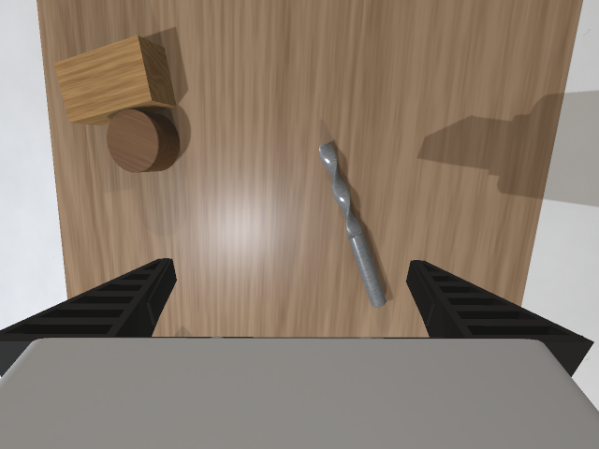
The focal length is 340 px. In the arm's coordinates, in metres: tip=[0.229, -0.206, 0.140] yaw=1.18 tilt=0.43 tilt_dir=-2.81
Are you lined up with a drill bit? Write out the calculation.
Drill bit: at (353, 229)
Going straight down, the gripper lands at: (342, 215)
Offset right in the picture ≈ 0.009 m
Offset up in the picture ≈ -0.008 m
Picture right, in the arm's axes = (cos(yaw), sin(yaw)) = (cos(1.18), sin(1.18)) = (0.381, 0.925)
Picture up, in the arm's axes = (-sin(yaw), cos(yaw)) = (-0.925, 0.381)
Move = offset right · picture right + offset up · picture up = 0.009 · (0.381, 0.925) + (-0.008) · (-0.925, 0.381) = (0.011, 0.005) m
Target = tip + move = (0.229, -0.206) + (0.011, 0.005) = (0.240, -0.201) m
Length of the move = √(0.011² + 0.005²) = 0.012 m
Lined up (within 0.02 m)? 0.012 < 0.02, so yes
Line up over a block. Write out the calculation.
Block: at (115, 80)
Going straight down, the gripper lands at: (342, 215)
Offset right in the picture ≈ -0.164 m
Offset up in the picture ≈ 0.093 m
Picture right, in the arm's axes = (cos(yaw), sin(yaw)) = (cos(1.18), sin(1.18)) = (0.381, 0.925)
Picture up, in the arm's axes = (-sin(yaw), cos(yaw)) = (-0.925, 0.381)
Move = offset right · picture right + offset up · picture up = -0.164 · (0.381, 0.925) + 0.093 · (-0.925, 0.381) = (-0.149, -0.116) m
Target = tip + move = (0.229, -0.206) + (-0.149, -0.116) = (0.080, -0.322) m
Length of the move = √((-0.149)² + (-0.116)²) = 0.189 m
Lined up before moving (within 0.02 m)? 0.189 ≥ 0.02, so no
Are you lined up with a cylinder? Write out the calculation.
Cylinder: at (142, 141)
Going straight down, the gripper lands at: (342, 215)
Offset right in the picture ≈ -0.146 m
Offset up in the picture ≈ 0.050 m
Picture right, in the arm's axes = (cos(yaw), sin(yaw)) = (cos(1.18), sin(1.18)) = (0.381, 0.925)
Picture up, in the arm's axes = (-sin(yaw), cos(yaw)) = (-0.925, 0.381)
Move = offset right · picture right + offset up · picture up = -0.146 · (0.381, 0.925) + 0.050 · (-0.925, 0.381) = (-0.102, -0.116) m
Target = tip + move = (0.229, -0.206) + (-0.102, -0.116) = (0.127, -0.322) m
Length of the move = √((-0.102)² + (-0.116)²) = 0.154 m
Lined up (within 0.02 m)? 0.154 ≥ 0.02, so no
